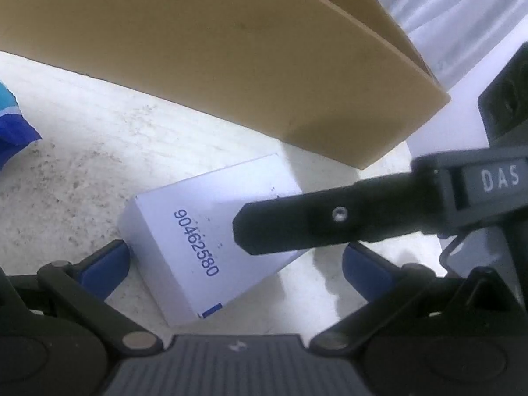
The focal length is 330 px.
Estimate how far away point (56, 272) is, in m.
0.087
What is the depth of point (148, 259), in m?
0.136
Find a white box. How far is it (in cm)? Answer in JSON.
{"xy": [171, 226], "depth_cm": 13.3}
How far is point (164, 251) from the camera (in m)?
0.127
